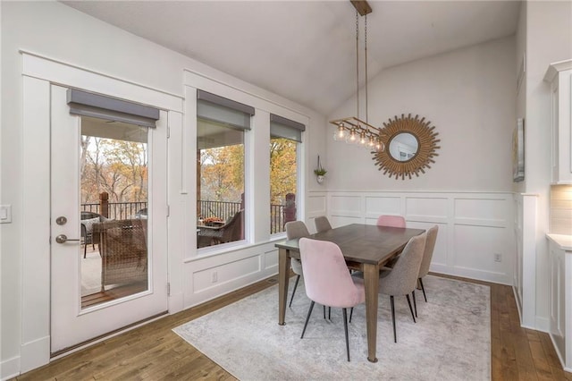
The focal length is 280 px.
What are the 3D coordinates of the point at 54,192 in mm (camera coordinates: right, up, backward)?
(-1776, -17, -2107)

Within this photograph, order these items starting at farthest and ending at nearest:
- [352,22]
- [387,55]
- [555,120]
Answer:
[387,55] → [352,22] → [555,120]

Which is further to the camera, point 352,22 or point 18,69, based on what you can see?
point 352,22

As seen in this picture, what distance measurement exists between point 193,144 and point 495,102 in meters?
3.99

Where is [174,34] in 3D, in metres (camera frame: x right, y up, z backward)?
(-1.08, 1.51, -2.66)

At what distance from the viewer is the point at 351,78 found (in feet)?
15.0

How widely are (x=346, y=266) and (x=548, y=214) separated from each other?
75.1 inches

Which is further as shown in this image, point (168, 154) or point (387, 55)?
point (387, 55)

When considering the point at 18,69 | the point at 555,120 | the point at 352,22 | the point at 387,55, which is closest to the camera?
the point at 18,69

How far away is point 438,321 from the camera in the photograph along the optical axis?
8.59 feet

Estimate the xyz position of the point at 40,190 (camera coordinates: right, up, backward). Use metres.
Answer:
(-1.81, 0.00, -2.03)

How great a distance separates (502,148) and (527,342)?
249 centimetres

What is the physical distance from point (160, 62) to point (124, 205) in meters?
1.44

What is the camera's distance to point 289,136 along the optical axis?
4465 millimetres

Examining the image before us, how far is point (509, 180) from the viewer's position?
144 inches

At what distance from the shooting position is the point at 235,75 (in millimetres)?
3412

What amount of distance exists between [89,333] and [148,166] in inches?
59.0

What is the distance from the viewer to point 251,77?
3.56 m

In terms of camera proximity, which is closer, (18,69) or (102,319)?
(18,69)

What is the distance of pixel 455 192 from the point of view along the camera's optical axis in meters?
4.03

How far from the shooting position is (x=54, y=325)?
2.10m

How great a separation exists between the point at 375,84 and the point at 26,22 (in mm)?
4410

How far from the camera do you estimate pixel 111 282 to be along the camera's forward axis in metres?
2.49
